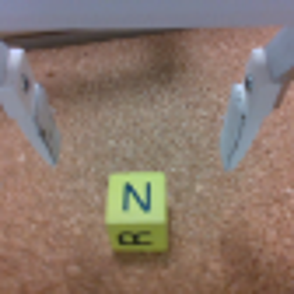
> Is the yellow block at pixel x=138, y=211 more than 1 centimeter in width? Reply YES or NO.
YES
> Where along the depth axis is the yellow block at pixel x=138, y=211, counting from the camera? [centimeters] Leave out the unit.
20.3
